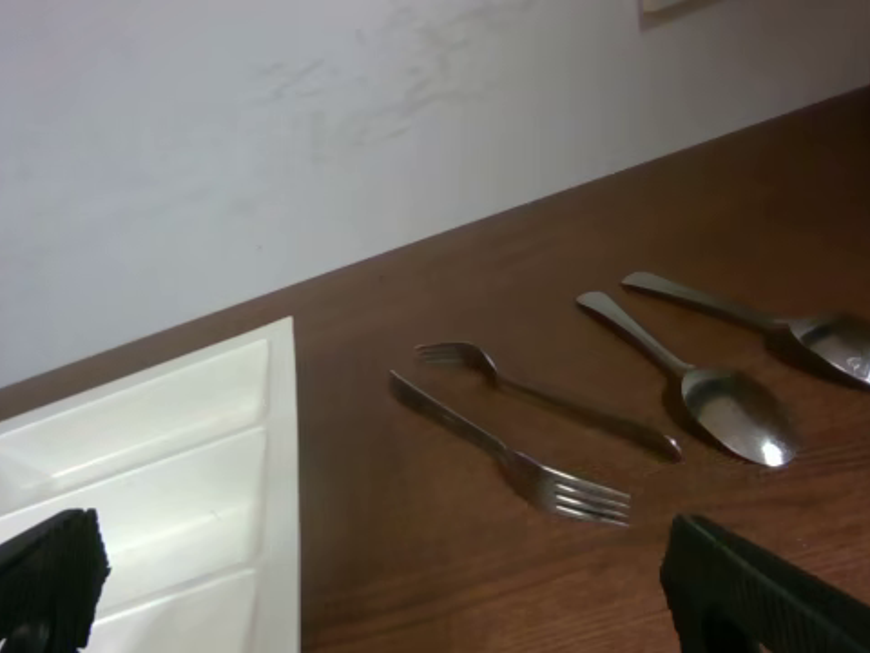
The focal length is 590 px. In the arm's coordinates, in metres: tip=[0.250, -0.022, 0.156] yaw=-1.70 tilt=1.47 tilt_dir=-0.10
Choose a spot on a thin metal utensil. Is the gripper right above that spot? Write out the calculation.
Thin metal utensil: pixel (464, 354)
Spot straight below the gripper: below the picture
Gap right in the picture: about 0.010 m
Gap up in the picture: about 0.287 m
Picture right, in the arm's axes = (cos(yaw), sin(yaw)) = (cos(-1.70), sin(-1.70)) = (-0.129, -0.992)
Picture up, in the arm's axes = (-sin(yaw), cos(yaw)) = (0.992, -0.129)
Move = gap right * picture right + gap up * picture up = 0.010 * (-0.129, -0.992) + 0.287 * (0.992, -0.129) = (0.283, -0.047) m
Target = tip + move = (0.250, -0.022) + (0.283, -0.047) = (0.533, -0.069) m
Length of the move = sqrt(0.283^2 + (-0.047)^2) = 0.287 m
Lined up (within 0.02 m)? 0.287 >= 0.02, so no
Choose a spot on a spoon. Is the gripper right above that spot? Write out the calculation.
Spoon: pixel (734, 409)
Spot straight below the gripper: below the picture
Gap right in the picture: about 0.136 m
Gap up in the picture: about 0.166 m
Picture right, in the arm's axes = (cos(yaw), sin(yaw)) = (cos(-1.70), sin(-1.70)) = (-0.129, -0.992)
Picture up, in the arm's axes = (-sin(yaw), cos(yaw)) = (0.992, -0.129)
Move = gap right * picture right + gap up * picture up = 0.136 * (-0.129, -0.992) + 0.166 * (0.992, -0.129) = (0.147, -0.156) m
Target = tip + move = (0.250, -0.022) + (0.147, -0.156) = (0.397, -0.178) m
Length of the move = sqrt(0.147^2 + (-0.156)^2) = 0.214 m
Lined up (within 0.02 m)? 0.214 >= 0.02, so no
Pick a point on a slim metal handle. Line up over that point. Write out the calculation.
Slim metal handle: pixel (597, 302)
Spot straight below the gripper: below the picture
Gap right in the picture: about 0.110 m
Gap up in the picture: about 0.308 m
Picture right, in the arm's axes = (cos(yaw), sin(yaw)) = (cos(-1.70), sin(-1.70)) = (-0.129, -0.992)
Picture up, in the arm's axes = (-sin(yaw), cos(yaw)) = (0.992, -0.129)
Move = gap right * picture right + gap up * picture up = 0.110 * (-0.129, -0.992) + 0.308 * (0.992, -0.129) = (0.291, -0.149) m
Target = tip + move = (0.250, -0.022) + (0.291, -0.149) = (0.541, -0.171) m
Length of the move = sqrt(0.291^2 + (-0.149)^2) = 0.327 m
Already lined up (within 0.02 m)? 0.327 >= 0.02, so no
